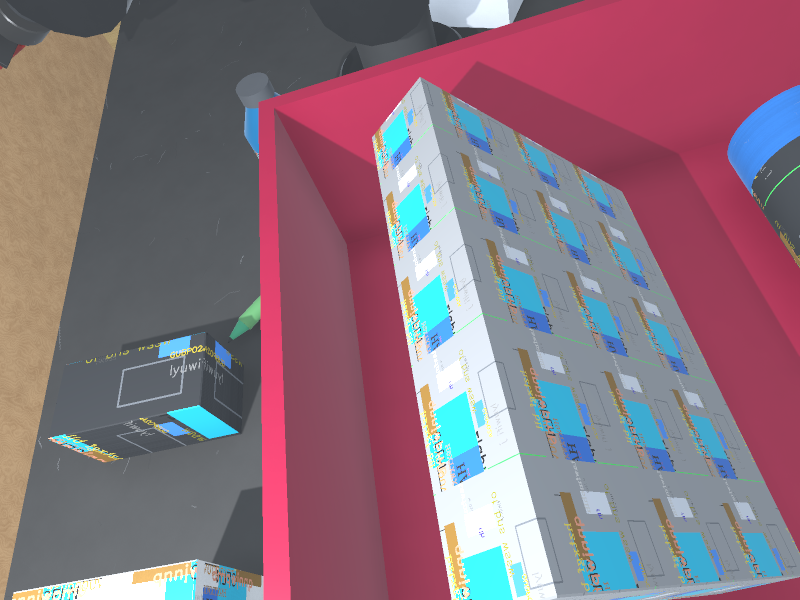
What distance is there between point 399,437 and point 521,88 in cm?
28.0

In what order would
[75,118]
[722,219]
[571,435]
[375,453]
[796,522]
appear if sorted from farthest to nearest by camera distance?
1. [75,118]
2. [722,219]
3. [375,453]
4. [796,522]
5. [571,435]

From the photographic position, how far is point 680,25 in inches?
15.93

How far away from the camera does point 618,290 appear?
0.356 meters

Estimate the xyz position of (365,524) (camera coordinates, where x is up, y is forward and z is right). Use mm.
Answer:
(-146, 374, -23)

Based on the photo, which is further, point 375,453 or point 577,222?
point 375,453

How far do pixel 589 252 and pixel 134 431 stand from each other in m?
0.362

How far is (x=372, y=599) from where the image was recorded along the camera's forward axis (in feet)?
1.141

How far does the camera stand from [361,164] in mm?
470

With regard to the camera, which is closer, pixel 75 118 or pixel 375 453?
pixel 375 453

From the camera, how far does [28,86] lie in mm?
771

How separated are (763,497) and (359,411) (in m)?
0.262

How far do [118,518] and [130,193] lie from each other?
0.380m

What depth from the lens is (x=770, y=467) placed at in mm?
369

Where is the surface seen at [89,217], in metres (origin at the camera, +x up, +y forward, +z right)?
(0.097, 0.671, -0.363)

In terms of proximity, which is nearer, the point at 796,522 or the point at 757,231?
the point at 796,522

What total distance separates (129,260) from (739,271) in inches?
22.85

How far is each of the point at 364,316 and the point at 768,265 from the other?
1.059 ft

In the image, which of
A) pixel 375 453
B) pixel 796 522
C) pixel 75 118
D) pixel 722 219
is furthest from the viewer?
pixel 75 118

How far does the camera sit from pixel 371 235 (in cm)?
54.6

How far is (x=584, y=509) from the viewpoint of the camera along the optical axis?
225 millimetres

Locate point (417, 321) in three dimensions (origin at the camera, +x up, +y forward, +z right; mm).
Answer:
(-11, 293, 9)

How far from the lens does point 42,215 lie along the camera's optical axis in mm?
731
